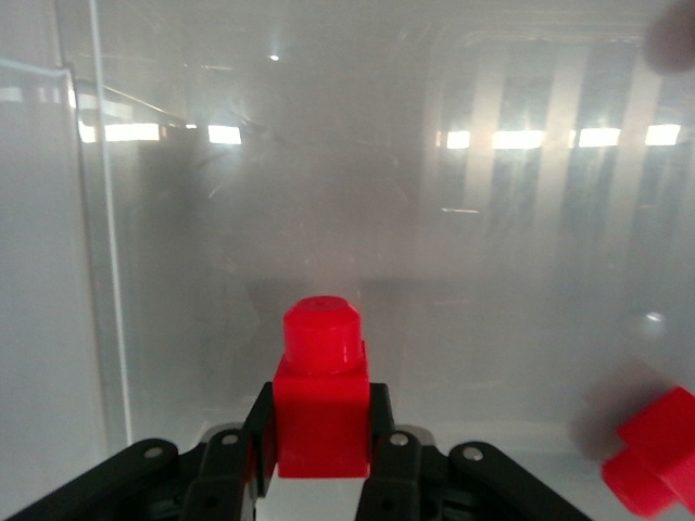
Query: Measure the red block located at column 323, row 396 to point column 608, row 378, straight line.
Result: 15.1 centimeters
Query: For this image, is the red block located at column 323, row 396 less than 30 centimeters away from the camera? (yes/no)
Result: yes
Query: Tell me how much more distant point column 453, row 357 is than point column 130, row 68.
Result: 3.1 centimeters
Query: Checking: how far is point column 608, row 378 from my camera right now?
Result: 20.1 centimeters
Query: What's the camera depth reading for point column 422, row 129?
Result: 17.3 centimeters
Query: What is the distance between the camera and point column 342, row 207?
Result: 18.0 centimeters
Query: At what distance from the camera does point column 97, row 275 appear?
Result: 18.7 centimeters
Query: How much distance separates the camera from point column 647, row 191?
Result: 18.0 centimeters
